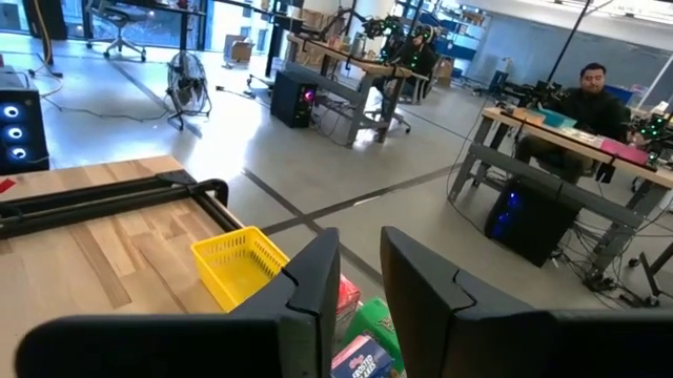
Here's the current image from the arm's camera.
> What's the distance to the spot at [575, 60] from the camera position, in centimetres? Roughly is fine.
Depth: 442 cm.
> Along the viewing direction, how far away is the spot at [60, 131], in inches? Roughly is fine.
Somewhere near 97 in.
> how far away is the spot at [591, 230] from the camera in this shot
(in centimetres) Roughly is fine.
That's 260 cm.
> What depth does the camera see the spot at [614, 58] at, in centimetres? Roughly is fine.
Estimated at 422 cm.
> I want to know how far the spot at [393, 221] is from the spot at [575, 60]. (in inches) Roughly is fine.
That's roughly 150 in.
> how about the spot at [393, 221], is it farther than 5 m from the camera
Nope
